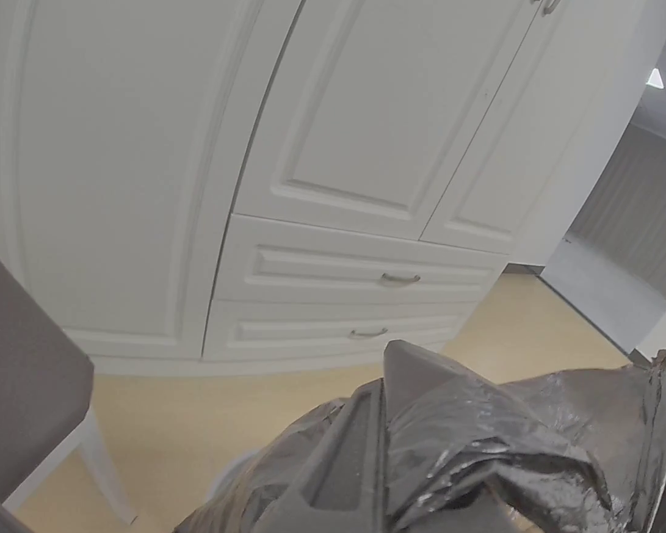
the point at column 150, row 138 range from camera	38.2 centimeters
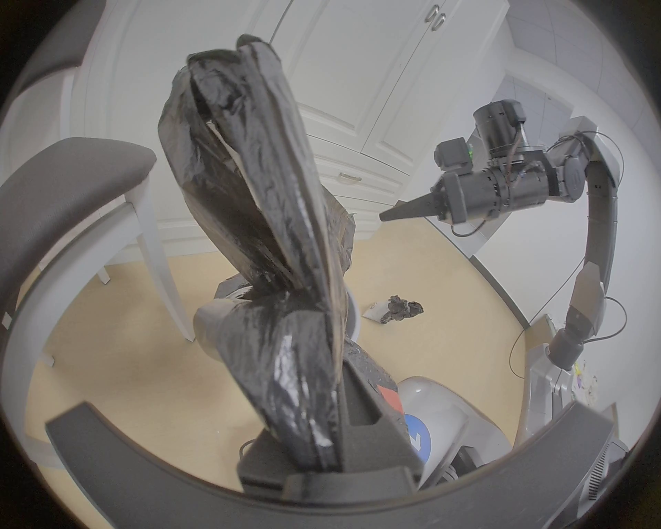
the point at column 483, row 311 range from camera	110.7 centimeters
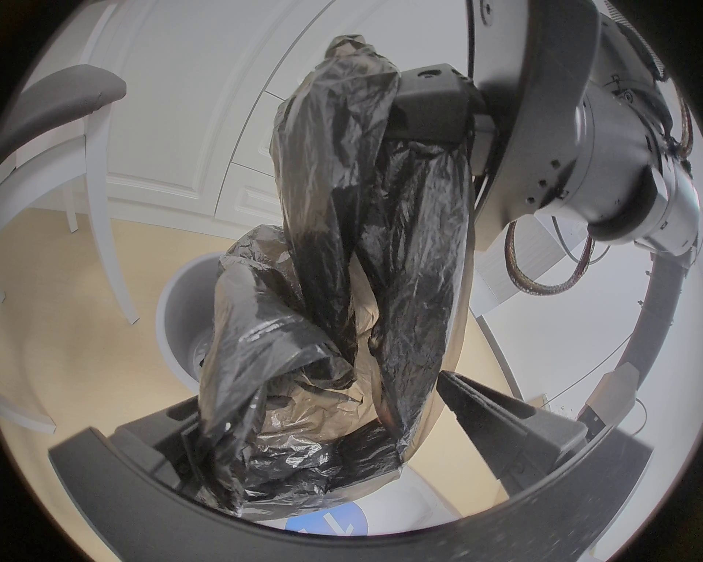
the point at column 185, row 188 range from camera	36.0 centimeters
